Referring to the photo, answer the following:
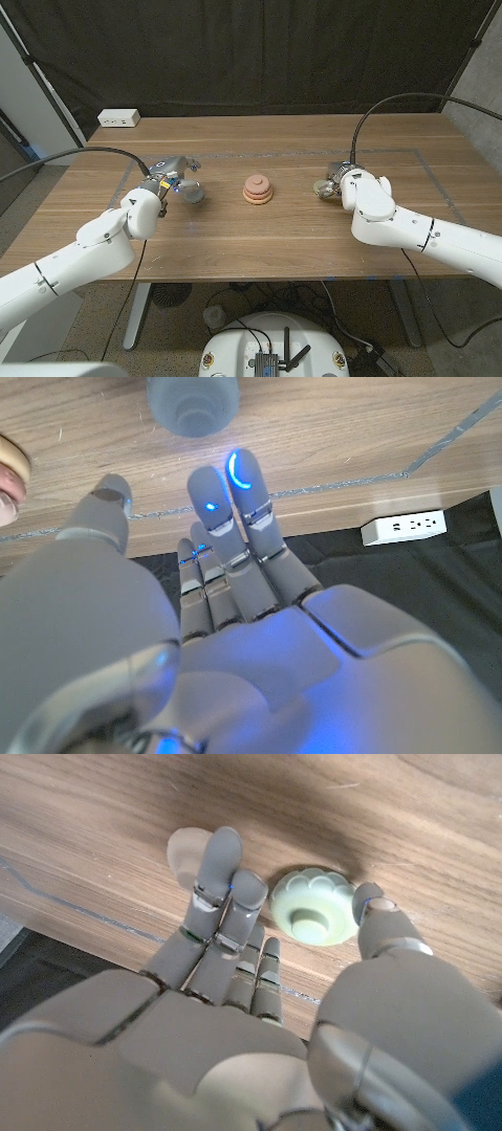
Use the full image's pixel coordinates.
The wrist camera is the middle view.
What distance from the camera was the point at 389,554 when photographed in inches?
23.87

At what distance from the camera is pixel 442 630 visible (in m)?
0.562

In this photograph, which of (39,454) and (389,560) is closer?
(39,454)

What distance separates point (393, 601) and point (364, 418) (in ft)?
1.550

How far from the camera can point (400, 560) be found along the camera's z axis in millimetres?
602

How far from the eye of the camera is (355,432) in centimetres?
23.8

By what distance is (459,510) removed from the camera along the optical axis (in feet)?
1.866

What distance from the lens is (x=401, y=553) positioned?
0.604 m

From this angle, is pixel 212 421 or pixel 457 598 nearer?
pixel 212 421

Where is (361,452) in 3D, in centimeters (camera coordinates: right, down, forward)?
(12.0, -11.4, 27.8)

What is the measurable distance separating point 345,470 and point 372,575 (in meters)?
0.361

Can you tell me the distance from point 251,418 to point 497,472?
41.2 cm

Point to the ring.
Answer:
(195, 401)

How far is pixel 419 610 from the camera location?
0.576 meters

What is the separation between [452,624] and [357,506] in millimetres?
343

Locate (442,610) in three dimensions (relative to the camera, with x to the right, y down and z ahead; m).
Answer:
(0.418, 0.091, 0.570)

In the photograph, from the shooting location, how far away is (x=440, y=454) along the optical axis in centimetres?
31.2

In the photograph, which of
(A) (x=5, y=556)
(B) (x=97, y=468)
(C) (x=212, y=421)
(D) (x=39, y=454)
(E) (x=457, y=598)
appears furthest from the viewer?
(E) (x=457, y=598)
